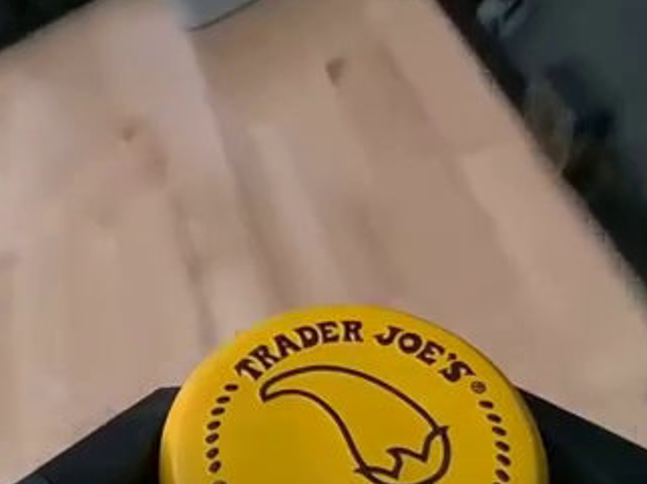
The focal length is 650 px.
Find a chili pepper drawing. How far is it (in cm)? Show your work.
Position in the image: (380, 426)
Endpoints: (298, 368), (439, 481)
Apparent span = √((439 - 298)² + (481 - 368)²) = 181 px
Physical span ≈ 2.3 cm
Depth = focal length × physical span / apparent span = 650 × 2.3 / 181 = 8.3 cm
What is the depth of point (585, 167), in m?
0.34
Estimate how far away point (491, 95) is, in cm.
42.8
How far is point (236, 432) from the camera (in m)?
0.08
